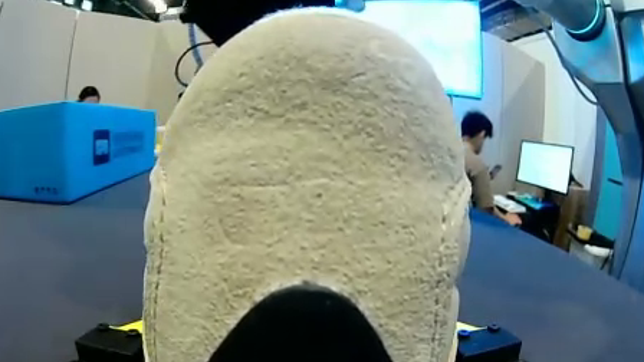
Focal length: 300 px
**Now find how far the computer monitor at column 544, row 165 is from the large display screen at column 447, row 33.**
1.348 m

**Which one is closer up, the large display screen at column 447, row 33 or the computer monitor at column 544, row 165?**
the large display screen

